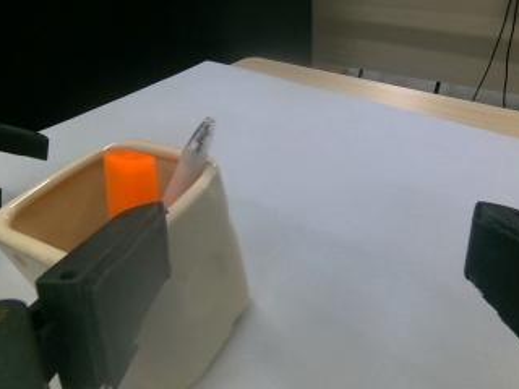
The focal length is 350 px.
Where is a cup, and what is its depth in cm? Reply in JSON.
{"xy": [187, 268], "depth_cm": 15.5}
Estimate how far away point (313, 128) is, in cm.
39.6
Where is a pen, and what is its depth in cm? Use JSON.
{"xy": [190, 162], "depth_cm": 15.8}
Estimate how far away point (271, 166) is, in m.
0.349
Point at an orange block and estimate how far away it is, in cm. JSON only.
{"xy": [130, 183], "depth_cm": 15.6}
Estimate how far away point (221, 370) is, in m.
0.198
